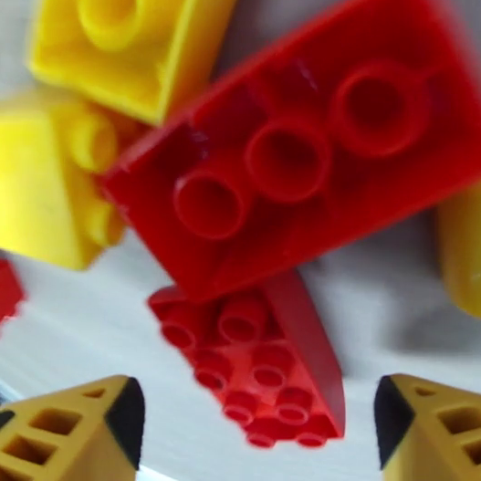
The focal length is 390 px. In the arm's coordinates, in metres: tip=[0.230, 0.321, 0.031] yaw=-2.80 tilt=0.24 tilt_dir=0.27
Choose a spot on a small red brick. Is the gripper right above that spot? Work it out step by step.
Small red brick: pixel (264, 364)
Going straight down, the gripper lands at: (274, 398)
Offset right in the image: about -0.002 m
Offset up in the image: about 0.019 m
Image right, in the arm's axes = (cos(yaw), sin(yaw)) = (cos(-2.80), sin(-2.80)) = (-0.942, -0.335)
Image up, in the arm's axes = (-sin(yaw), cos(yaw)) = (0.335, -0.942)
Move = offset right * image right + offset up * image up = -0.002 * (-0.942, -0.335) + 0.019 * (0.335, -0.942) = (0.008, -0.017) m
Goal = tip + move = (0.230, 0.321) + (0.008, -0.017) = (0.238, 0.304) m
Distance to move = sqrt(0.008^2 + (-0.017)^2) = 0.019 m
Lined up (within 0.02 m)? 0.019 < 0.02, so yes
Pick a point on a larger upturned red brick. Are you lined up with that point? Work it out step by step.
Larger upturned red brick: pixel (306, 126)
Going straight down, the gripper lands at: (274, 398)
Offset right in the image: about 0.005 m
Offset up in the image: about 0.070 m
Image right, in the arm's axes = (cos(yaw), sin(yaw)) = (cos(-2.80), sin(-2.80)) = (-0.942, -0.335)
Image up, in the arm's axes = (-sin(yaw), cos(yaw)) = (0.335, -0.942)
Move = offset right * image right + offset up * image up = 0.005 * (-0.942, -0.335) + 0.070 * (0.335, -0.942) = (0.019, -0.068) m
Goal = tip + move = (0.230, 0.321) + (0.019, -0.068) = (0.249, 0.253) m
Distance to move = sqrt(0.019^2 + (-0.068)^2) = 0.071 m
Lined up (within 0.02 m)? 0.071 >= 0.02, so no
